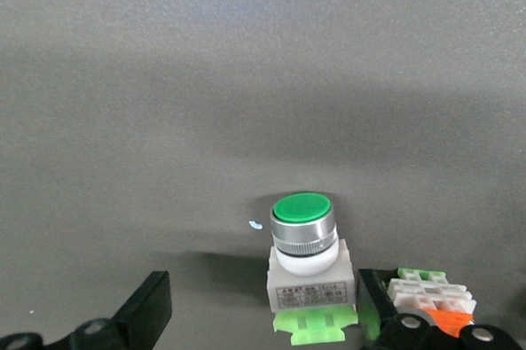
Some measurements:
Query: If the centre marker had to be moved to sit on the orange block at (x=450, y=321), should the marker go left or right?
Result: right
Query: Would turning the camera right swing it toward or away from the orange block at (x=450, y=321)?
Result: toward
